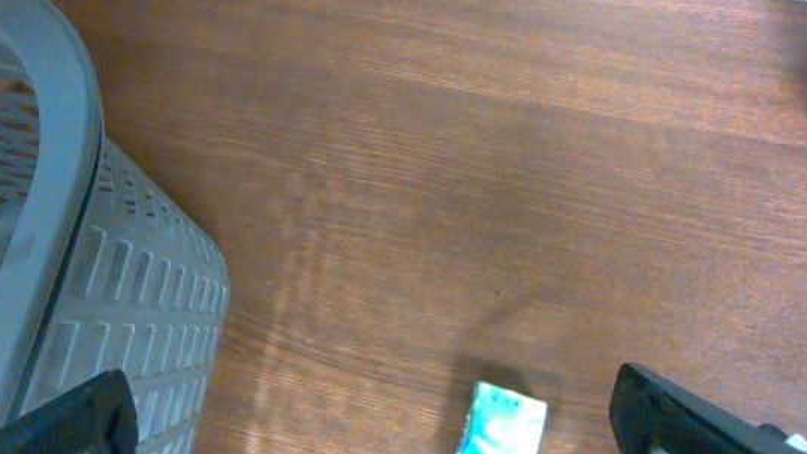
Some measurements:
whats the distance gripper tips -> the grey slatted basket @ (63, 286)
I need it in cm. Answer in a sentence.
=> The Euclidean distance from the gripper fingertips to the grey slatted basket @ (63, 286) is 11.6 centimetres.
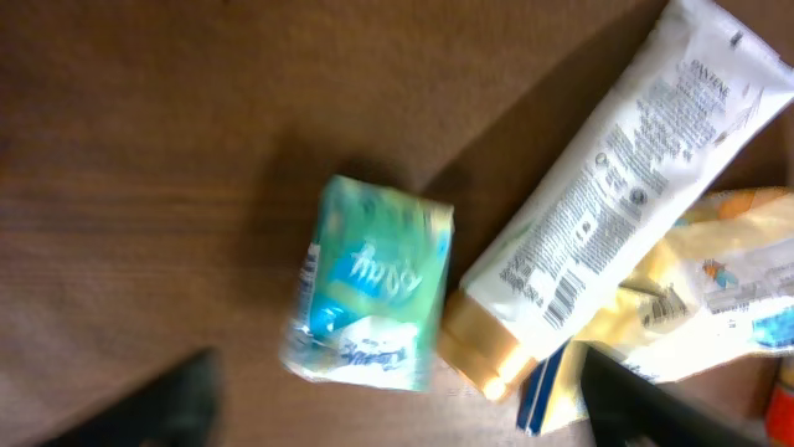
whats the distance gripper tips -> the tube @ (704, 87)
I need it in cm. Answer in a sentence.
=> The Euclidean distance from the gripper fingertips to the tube @ (704, 87) is 19.9 centimetres.
